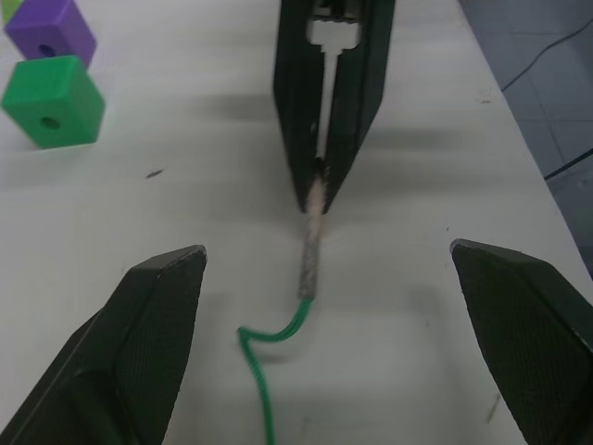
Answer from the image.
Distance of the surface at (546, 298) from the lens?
~6.5 centimetres.
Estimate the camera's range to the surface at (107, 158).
~16.9 centimetres.
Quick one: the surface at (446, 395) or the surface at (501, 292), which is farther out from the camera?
The surface at (446, 395).
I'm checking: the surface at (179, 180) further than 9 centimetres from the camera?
Yes.
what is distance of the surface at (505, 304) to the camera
~7.6 centimetres.
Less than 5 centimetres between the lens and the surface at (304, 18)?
No.
